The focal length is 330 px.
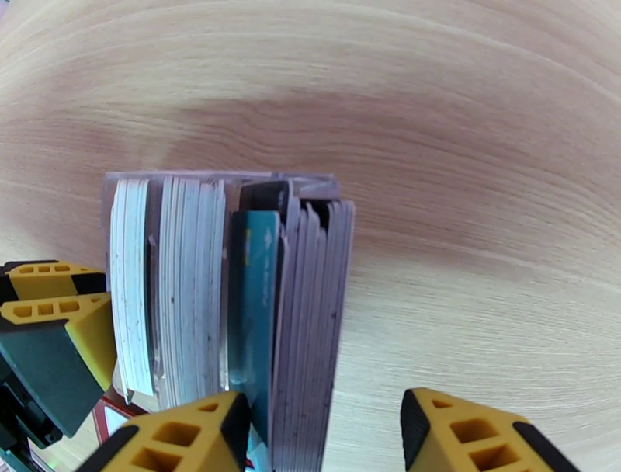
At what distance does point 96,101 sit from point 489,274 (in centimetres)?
25.4

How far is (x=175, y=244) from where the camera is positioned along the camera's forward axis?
0.087 meters

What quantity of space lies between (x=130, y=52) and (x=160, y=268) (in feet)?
0.535

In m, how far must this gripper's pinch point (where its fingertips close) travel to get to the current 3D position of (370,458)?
0.108

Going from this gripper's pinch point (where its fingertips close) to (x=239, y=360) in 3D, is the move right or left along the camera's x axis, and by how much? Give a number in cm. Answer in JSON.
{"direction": "left", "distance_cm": 2.6}

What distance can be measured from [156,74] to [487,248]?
20.3 centimetres

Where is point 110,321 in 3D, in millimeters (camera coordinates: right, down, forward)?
(-87, 32, 111)

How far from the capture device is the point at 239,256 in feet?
0.292

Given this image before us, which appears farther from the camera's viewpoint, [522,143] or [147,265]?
[522,143]

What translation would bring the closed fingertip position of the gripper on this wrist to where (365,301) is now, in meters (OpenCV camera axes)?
(0.019, -0.022, 0.061)

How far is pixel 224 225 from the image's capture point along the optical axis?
88 millimetres

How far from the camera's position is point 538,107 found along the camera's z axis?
0.131m

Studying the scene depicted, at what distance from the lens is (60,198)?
0.167 meters

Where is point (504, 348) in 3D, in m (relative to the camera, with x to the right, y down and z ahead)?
(0.097, 0.055, 0.146)

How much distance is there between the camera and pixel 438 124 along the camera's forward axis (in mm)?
140

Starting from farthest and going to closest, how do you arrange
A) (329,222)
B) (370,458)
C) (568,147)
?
(370,458), (568,147), (329,222)

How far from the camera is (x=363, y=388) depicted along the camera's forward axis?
15.6cm

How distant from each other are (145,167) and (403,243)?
0.463 ft

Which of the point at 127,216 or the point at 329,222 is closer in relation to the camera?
the point at 329,222

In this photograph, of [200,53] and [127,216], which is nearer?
[127,216]

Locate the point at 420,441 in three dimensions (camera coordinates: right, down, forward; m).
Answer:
(0.026, 0.052, 0.070)

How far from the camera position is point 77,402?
8.9 centimetres

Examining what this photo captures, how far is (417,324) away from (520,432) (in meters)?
0.095

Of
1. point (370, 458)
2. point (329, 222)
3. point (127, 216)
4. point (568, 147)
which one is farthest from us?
point (370, 458)

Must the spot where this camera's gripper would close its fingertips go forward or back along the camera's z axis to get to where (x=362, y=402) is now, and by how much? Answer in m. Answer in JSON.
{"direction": "forward", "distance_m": 0.067}

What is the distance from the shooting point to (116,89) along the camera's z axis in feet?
0.509
